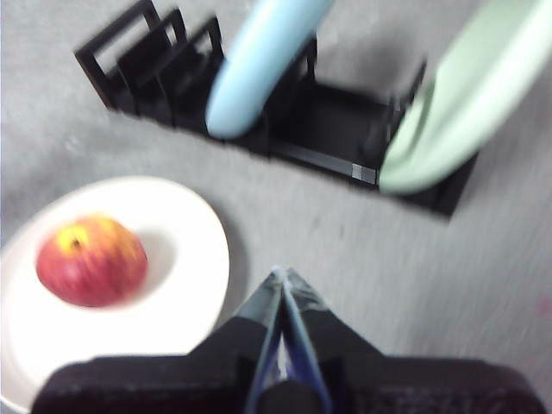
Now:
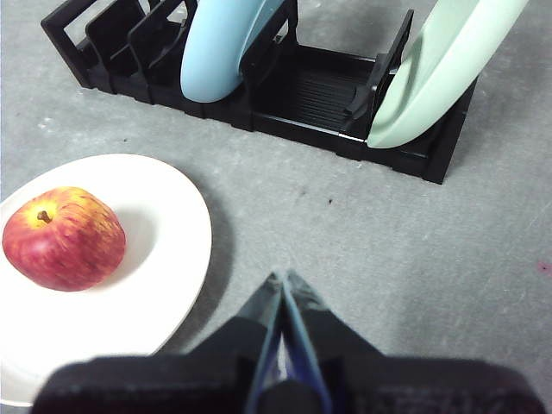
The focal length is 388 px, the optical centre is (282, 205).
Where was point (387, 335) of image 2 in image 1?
hidden
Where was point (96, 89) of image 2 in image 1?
[121, 113]
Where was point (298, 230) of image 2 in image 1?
[311, 260]
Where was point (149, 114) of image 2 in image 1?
[172, 140]
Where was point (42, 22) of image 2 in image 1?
[74, 50]
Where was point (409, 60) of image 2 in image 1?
[421, 100]
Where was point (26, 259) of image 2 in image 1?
[58, 282]
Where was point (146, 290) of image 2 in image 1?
[164, 311]
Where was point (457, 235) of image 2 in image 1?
[463, 272]
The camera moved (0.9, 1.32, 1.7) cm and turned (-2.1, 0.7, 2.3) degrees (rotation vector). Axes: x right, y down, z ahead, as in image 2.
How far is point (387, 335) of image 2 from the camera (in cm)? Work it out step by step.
Same point in image 1: hidden, so can't triangulate
Estimated depth: about 26.2 cm
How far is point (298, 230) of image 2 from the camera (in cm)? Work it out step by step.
Same point in image 1: (311, 260)
Lens distortion: small
Without the rotation = (311, 260) rotated by (2.1, -0.7, -2.3) degrees = (308, 244)
Disparity in y = 244 - 230 = 14 px
Pixels from centre = 244 - 205 = 39 px
Depth = (focal length * move down - pixels from centre * move ahead) / disparity = (388 * 1.32 - 39 * 1.7) / 14 = (512.16 - 66.3) / 14 = 445.86 / 14 = 31.8 cm
